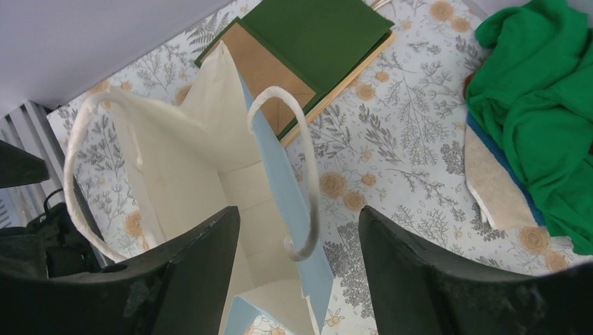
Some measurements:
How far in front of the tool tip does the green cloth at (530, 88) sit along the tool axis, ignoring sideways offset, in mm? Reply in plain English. The fingertips would draw level with the green cloth at (530, 88) after a forward move of 233 mm.
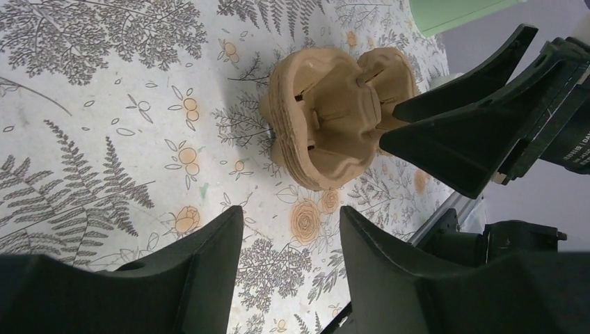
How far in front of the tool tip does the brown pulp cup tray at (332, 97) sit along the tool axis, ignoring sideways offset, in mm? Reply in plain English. The fingertips would draw level with the brown pulp cup tray at (332, 97) after a forward move of 143 mm.
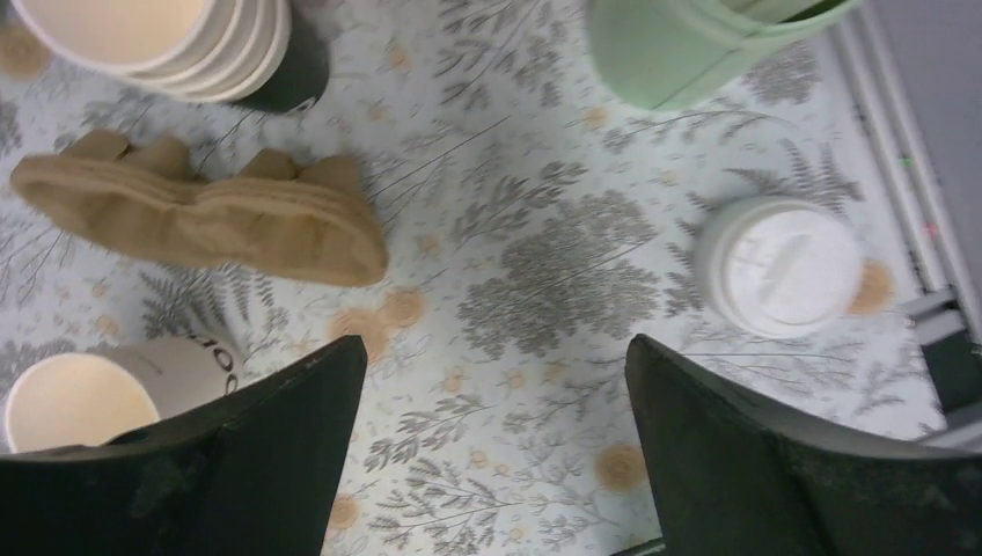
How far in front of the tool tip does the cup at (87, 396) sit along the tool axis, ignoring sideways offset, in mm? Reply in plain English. The fingertips would draw level with the cup at (87, 396) after a forward move of 49 mm.
